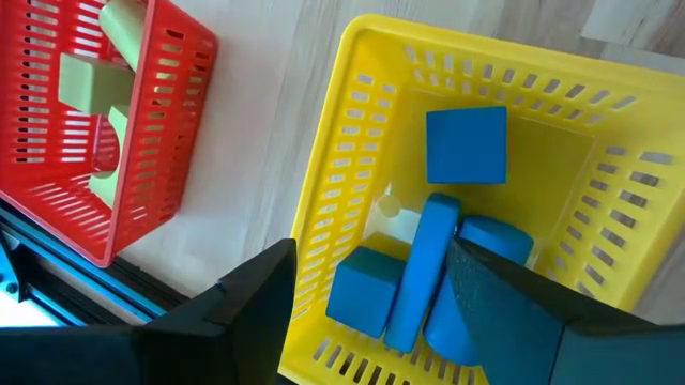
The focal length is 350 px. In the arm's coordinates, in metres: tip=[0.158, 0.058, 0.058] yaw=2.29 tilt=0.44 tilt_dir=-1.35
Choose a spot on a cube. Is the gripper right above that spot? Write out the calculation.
Cube: pixel (466, 147)
Spot straight below the gripper: (420, 212)
Gap right in the picture ~ 0.023 m
Gap up in the picture ~ 0.033 m
Picture right, in the arm's axes = (cos(yaw), sin(yaw)) = (cos(2.29), sin(2.29)) = (-0.659, 0.752)
Picture up, in the arm's axes = (-sin(yaw), cos(yaw)) = (-0.752, -0.659)
Move = gap right * picture right + gap up * picture up = 0.023 * (-0.659, 0.752) + 0.033 * (-0.752, -0.659) = (-0.040, -0.004) m
Goal = tip + move = (0.158, 0.058) + (-0.040, -0.004) = (0.118, 0.054) m
Length of the move = sqrt((-0.040)**2 + (-0.004)**2) = 0.040 m
Lined up (within 0.02 m)? 0.040 >= 0.02, so no
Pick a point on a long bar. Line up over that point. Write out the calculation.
Long bar: pixel (421, 271)
Spot straight below the gripper: (420, 212)
Gap right in the picture ~ 0.005 m
Gap up in the picture ~ -0.022 m
Picture right, in the arm's axes = (cos(yaw), sin(yaw)) = (cos(2.29), sin(2.29)) = (-0.659, 0.752)
Picture up, in the arm's axes = (-sin(yaw), cos(yaw)) = (-0.752, -0.659)
Move = gap right * picture right + gap up * picture up = 0.005 * (-0.659, 0.752) + (-0.022) * (-0.752, -0.659) = (0.013, 0.018) m
Goal = tip + move = (0.158, 0.058) + (0.013, 0.018) = (0.171, 0.076) m
Length of the move = sqrt(0.013**2 + 0.018**2) = 0.022 m
Lined up already (within 0.02 m)? 0.022 >= 0.02, so no
